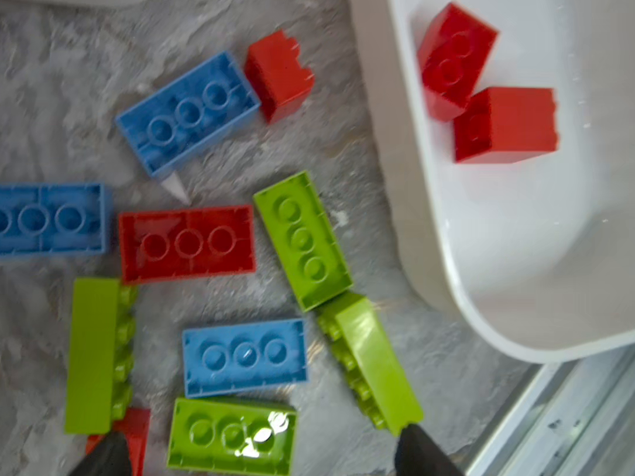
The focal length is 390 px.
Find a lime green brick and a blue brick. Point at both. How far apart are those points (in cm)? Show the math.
Lime green brick: at (291, 208), depth ≈ 21.3 cm
Blue brick: at (209, 103), depth ≈ 19.5 cm
Gap in the image plane ≈ 6.4 cm
Depth gap = 21.3 − 19.5 = 1.8 cm
Total distance = √(gap in the image plane² + depth gap²) = √(6.4² + 1.8²) = 6.6 cm
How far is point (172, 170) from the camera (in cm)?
20.2
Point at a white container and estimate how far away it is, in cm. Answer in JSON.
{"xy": [587, 247], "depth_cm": 23.9}
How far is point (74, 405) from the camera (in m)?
0.173
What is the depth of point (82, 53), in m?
0.209
